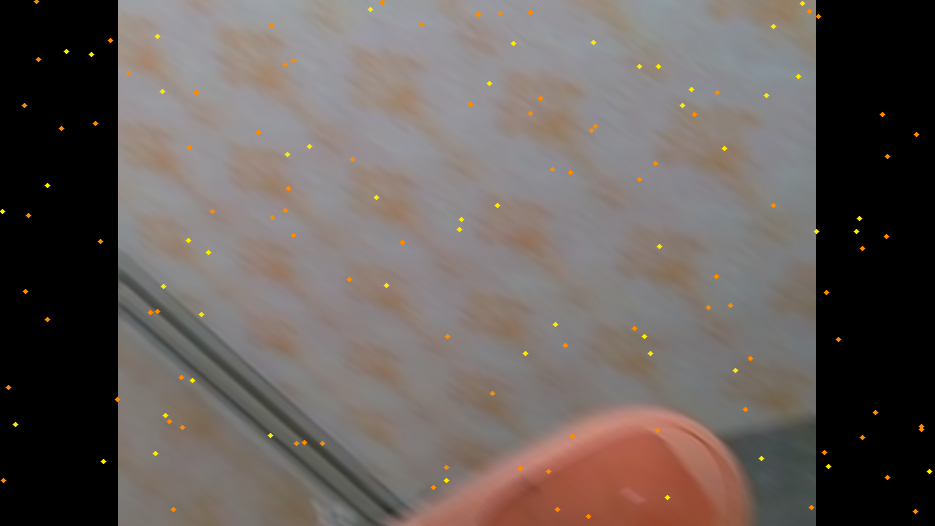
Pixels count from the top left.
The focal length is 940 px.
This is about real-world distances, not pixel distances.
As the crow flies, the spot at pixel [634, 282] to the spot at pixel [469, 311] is one hundred thirty-three millimetres.
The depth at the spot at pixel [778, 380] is six hundred twenty-seven millimetres.
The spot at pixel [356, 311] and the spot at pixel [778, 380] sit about three hundred thirteen millimetres from each other.
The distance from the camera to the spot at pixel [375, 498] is nine hundred three millimetres.
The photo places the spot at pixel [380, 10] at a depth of five hundred thirty-five millimetres.
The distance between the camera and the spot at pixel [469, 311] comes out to six hundred eighty-nine millimetres.
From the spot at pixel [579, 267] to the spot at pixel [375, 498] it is three hundred ninety-five millimetres.
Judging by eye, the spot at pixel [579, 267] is six hundred twenty-one millimetres from the camera.
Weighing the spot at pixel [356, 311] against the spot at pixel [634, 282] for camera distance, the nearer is the spot at pixel [634, 282].
